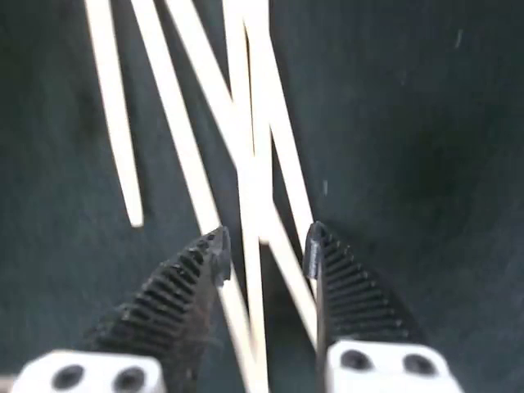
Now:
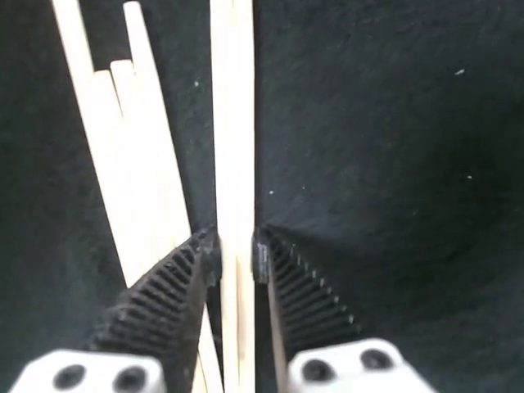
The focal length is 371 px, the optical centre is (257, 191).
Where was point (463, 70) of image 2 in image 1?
out of view
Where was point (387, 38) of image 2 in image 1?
out of view
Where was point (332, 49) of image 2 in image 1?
out of view
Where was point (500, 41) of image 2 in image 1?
out of view
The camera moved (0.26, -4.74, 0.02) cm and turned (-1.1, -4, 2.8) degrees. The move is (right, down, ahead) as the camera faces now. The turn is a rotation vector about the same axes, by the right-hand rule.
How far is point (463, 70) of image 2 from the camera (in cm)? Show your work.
Same point in image 1: out of view, so can't triangulate
Depth: about 10.2 cm
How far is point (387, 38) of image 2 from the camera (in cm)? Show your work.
Same point in image 1: out of view, so can't triangulate
Depth: about 9.9 cm
